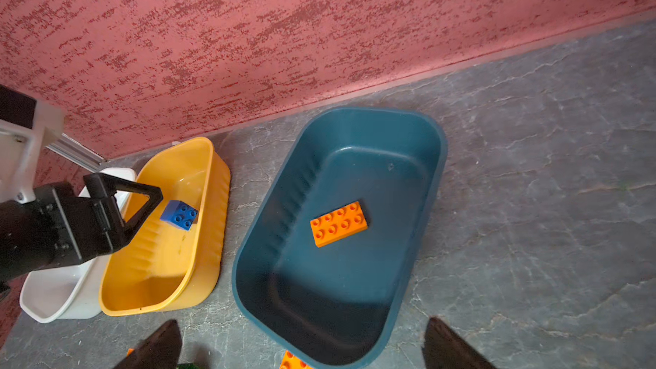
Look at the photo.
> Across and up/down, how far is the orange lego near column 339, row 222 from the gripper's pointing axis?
right by 5.2 cm, down by 7.2 cm
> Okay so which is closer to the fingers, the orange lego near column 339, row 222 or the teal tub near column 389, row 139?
the orange lego
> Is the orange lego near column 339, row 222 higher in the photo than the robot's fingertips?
yes
